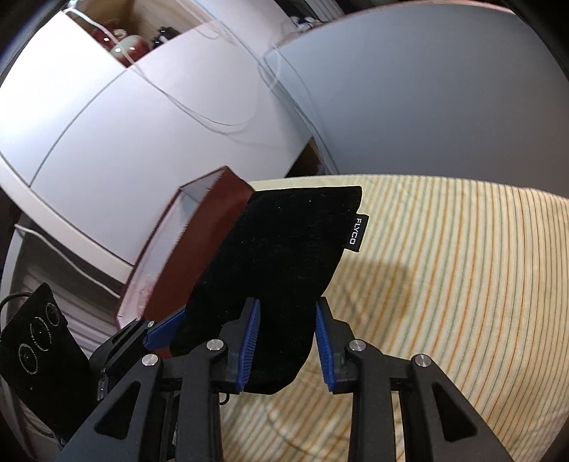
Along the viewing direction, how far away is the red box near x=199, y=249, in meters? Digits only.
0.276

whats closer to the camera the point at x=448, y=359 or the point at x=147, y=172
point at x=448, y=359

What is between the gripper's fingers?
A black fabric pouch

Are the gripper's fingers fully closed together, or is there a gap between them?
Partly open, with a gap

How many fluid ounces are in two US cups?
Two US cups hold 16 US fluid ounces.

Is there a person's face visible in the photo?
No

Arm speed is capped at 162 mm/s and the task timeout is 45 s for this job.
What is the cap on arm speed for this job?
The arm speed is capped at 162 mm/s.

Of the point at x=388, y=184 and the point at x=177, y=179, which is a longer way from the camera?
point at x=177, y=179

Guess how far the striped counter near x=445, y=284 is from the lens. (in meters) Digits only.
0.144

